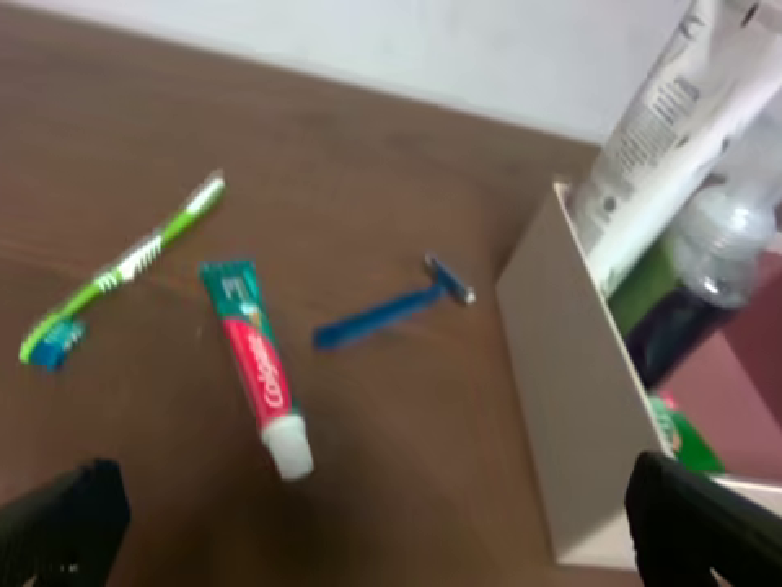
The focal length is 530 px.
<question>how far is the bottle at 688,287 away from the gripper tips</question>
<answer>approximately 25.0 cm</answer>
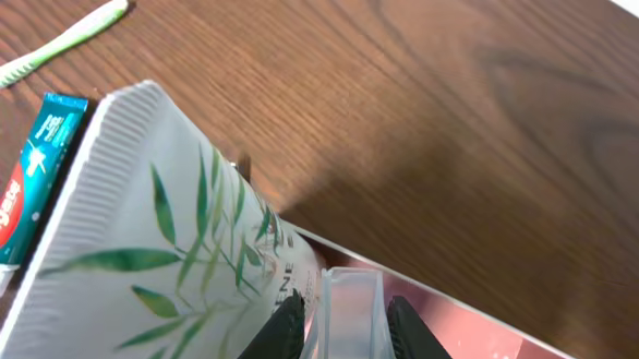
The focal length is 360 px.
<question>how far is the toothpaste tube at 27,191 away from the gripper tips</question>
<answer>approximately 26.0 cm</answer>
